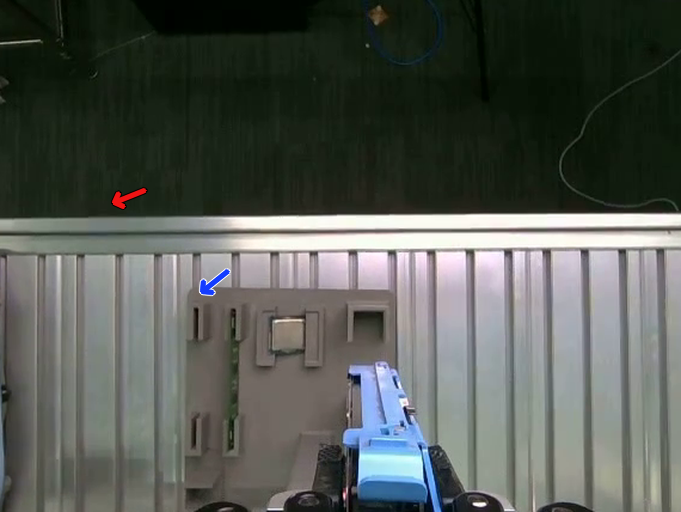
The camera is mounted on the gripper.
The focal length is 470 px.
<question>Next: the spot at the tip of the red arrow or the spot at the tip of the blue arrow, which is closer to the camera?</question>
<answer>The nearer one is the spot at the tip of the blue arrow.</answer>
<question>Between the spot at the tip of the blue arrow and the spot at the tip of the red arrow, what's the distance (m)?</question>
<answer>It comes to 0.99 m.</answer>
